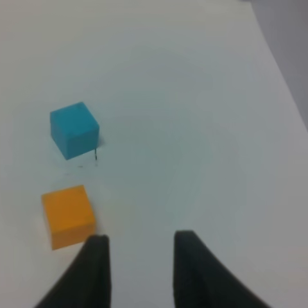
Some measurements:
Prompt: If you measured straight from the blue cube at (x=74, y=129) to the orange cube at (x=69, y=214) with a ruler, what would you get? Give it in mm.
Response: 101 millimetres.

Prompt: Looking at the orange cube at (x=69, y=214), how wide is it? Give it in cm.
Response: 4.1 centimetres.

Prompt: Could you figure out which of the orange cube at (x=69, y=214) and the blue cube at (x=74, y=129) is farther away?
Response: The blue cube.

